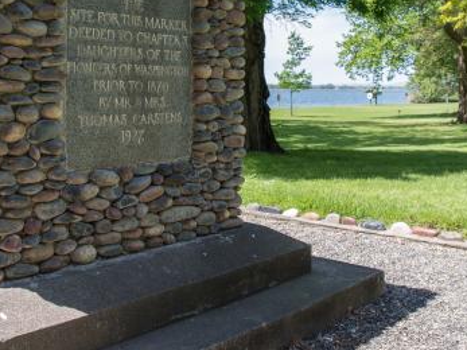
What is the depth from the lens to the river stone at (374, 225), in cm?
740.8
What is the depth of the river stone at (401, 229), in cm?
723.8
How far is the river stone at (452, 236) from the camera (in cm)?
698.0
